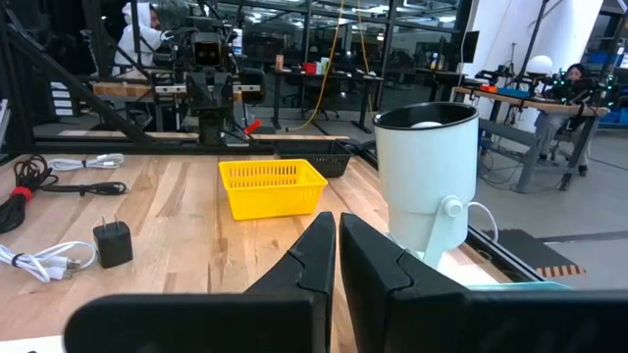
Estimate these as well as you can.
Q1. Please state whether the cylinder is down or up from the plug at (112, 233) in the image frame.
A1. up

Q2. Relative to the plug, tell me if the cylinder is right or left in the image.
A2. right

